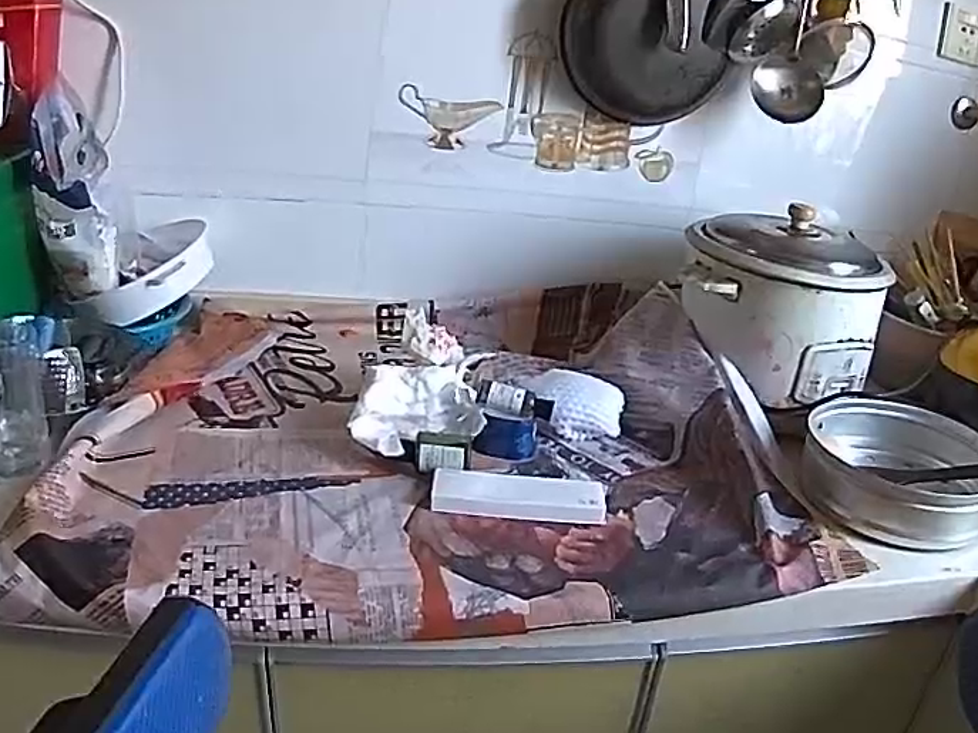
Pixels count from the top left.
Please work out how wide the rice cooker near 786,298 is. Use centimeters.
25.5 centimeters

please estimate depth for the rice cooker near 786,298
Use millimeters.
930 millimeters

